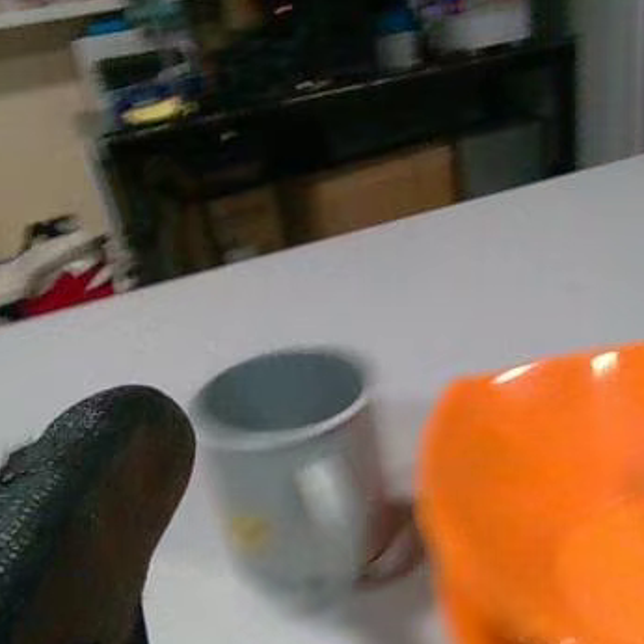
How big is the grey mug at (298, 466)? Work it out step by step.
Actual size: about 10.9 cm
Opposite edges: (268, 354), (334, 599)
Size in the image = sqrt((334 - 268)^2 + (599 - 354)^2) = 254 px
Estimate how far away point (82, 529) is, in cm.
6.9
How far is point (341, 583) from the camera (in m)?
0.311
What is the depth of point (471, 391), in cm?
31.6
